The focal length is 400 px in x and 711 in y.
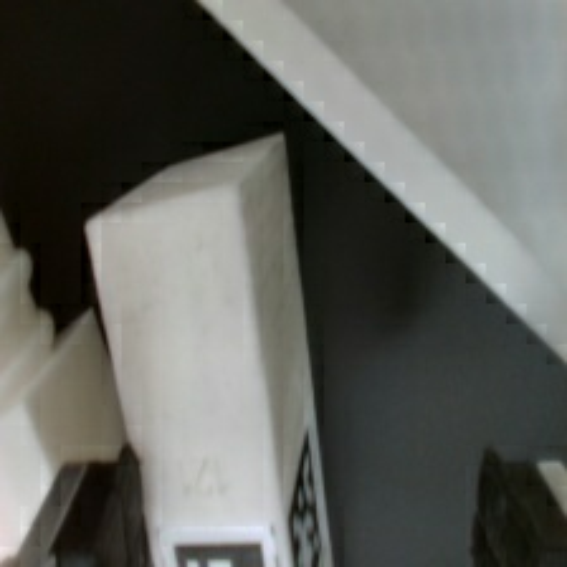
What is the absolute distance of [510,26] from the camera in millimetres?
93

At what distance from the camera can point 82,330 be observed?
0.302 feet

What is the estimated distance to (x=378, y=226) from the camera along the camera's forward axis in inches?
3.98

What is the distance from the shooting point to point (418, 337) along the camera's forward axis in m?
0.106

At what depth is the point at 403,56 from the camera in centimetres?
9.3

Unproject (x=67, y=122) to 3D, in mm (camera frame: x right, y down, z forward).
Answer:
(-52, -21, 95)

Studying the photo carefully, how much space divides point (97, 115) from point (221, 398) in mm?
50

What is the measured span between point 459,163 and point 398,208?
1.6 centimetres

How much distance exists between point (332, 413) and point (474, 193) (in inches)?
1.89

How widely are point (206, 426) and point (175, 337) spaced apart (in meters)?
0.012

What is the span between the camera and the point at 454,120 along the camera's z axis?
0.096m

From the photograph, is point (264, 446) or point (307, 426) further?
point (307, 426)

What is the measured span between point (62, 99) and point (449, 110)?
9.2 centimetres

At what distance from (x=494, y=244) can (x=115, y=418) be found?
3.46 inches

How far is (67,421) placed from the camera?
0.082m

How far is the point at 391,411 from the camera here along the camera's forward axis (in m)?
0.109

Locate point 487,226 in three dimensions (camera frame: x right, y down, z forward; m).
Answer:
(0.039, -0.006, 0.078)

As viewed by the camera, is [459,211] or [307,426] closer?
[459,211]

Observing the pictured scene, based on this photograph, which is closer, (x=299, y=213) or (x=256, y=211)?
(x=256, y=211)

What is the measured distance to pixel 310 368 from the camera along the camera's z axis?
0.352 ft

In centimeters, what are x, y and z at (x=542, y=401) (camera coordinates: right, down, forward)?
(7.0, 1.9, 11.0)
